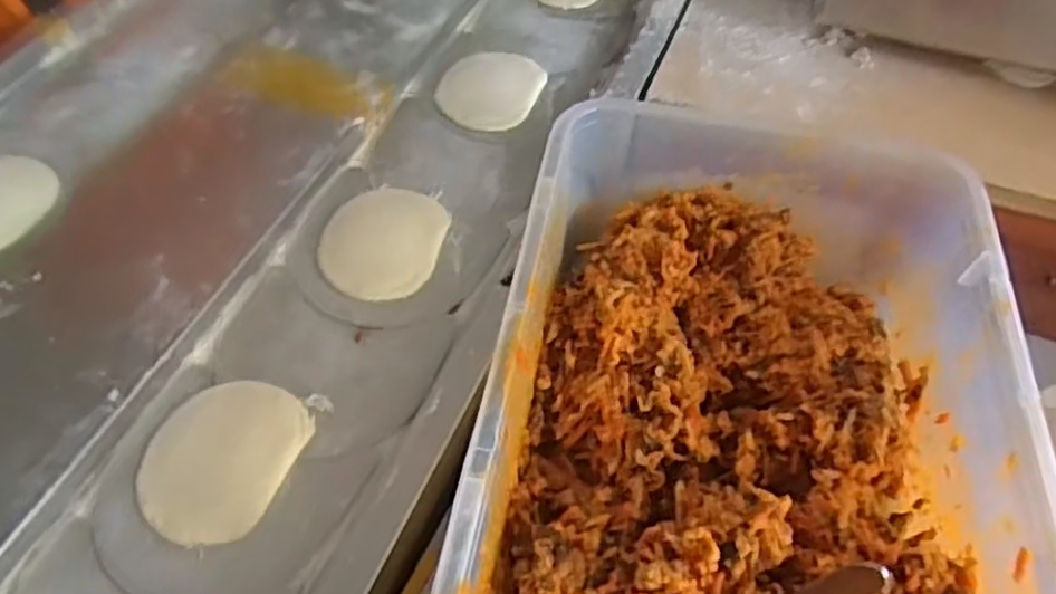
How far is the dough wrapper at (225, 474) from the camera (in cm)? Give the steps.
Edges: (266, 382), (167, 540)
Actual size ≈ 10.9 cm
Size in pixels = √((266 - 167)² + (540 - 382)²) = 186 px
Focal length ≈ 800 px
Depth = focal length × actual size / size in pixels = 800 × 10.9 / 186 = 46.9 cm
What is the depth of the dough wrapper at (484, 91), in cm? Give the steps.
Edges: (434, 91), (542, 91)
Actual size ≈ 9.2 cm
Size in pixels = 542 - 434 = 108 px
Depth = focal length × actual size / size in pixels = 800 × 9.2 / 108 = 68.1 cm
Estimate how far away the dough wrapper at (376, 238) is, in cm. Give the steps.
Edges: (318, 244), (443, 244)
Actual size ≈ 8.9 cm
Size in pixels = 443 - 318 = 125 px
Depth = focal length × actual size / size in pixels = 800 × 8.9 / 125 = 57.0 cm
